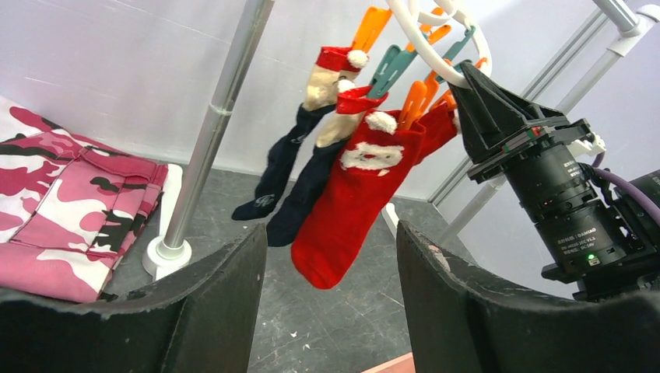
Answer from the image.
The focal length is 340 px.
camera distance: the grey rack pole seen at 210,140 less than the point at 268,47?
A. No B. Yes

B.

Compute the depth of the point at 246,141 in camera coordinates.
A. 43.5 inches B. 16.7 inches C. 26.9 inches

C.

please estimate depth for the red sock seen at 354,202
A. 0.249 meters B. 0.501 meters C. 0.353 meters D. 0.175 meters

C.

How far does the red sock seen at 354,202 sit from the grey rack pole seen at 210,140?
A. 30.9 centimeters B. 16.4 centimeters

B.

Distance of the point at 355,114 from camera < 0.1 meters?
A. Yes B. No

B.

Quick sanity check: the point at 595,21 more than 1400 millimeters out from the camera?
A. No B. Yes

A.

